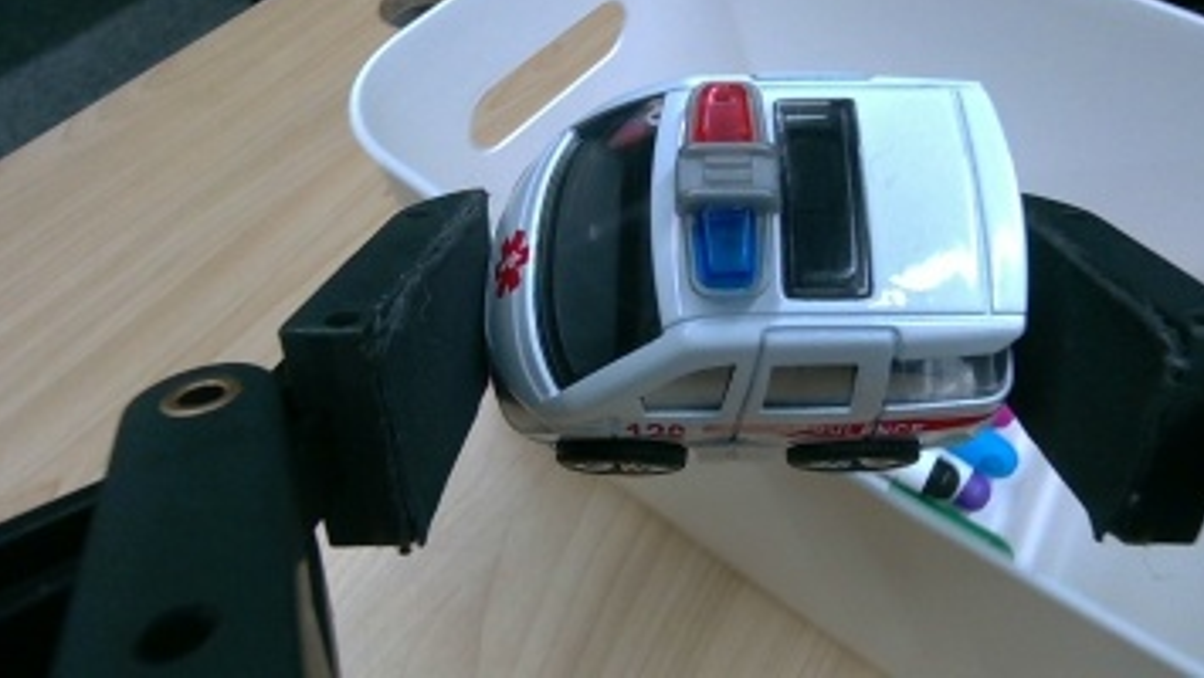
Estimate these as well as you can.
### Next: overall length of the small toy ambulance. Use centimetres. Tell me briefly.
Around 6.7 centimetres, longest side.

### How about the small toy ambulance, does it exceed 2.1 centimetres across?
Yes

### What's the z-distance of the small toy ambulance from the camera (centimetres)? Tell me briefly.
I'd say 8.2 centimetres.

